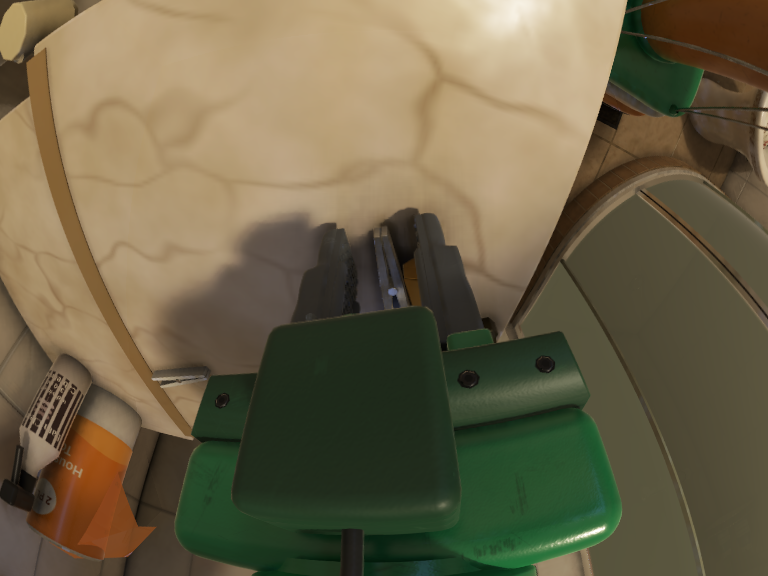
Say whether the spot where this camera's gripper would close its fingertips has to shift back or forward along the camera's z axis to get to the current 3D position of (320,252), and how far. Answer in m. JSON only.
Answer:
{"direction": "back", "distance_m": 0.020}

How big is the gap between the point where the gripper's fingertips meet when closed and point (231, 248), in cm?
8.9

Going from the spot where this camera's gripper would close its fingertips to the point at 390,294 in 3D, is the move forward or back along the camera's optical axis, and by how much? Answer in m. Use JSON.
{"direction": "forward", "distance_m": 0.026}

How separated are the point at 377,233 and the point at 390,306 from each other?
47 mm

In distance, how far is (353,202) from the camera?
158mm

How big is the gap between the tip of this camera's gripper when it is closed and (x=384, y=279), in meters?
0.03

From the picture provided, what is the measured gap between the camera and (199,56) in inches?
4.11

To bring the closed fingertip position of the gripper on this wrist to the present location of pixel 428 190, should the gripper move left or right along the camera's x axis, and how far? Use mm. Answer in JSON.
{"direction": "right", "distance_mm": 22}

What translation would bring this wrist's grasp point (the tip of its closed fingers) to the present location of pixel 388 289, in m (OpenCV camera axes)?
(0.002, 0.021, 0.024)

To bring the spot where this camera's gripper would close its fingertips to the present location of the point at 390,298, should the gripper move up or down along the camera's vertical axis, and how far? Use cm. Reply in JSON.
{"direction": "down", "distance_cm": 2.6}

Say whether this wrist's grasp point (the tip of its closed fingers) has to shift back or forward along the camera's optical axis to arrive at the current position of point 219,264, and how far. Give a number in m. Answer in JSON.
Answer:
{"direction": "forward", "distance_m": 0.023}

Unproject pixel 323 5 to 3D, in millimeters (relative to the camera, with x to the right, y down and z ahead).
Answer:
(-24, -114, 96)

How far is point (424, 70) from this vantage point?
0.382 feet

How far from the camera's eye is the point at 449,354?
73mm

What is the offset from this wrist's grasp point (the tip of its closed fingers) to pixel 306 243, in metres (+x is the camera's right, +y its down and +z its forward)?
(-0.042, -0.004, 0.016)

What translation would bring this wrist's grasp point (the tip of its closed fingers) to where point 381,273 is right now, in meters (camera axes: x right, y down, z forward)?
(-0.001, 0.013, 0.017)

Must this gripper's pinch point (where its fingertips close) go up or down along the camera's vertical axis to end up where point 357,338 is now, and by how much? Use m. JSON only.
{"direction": "down", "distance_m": 0.029}

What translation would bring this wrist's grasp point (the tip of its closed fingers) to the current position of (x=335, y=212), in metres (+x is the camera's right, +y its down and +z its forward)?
(-0.025, -0.018, 0.004)
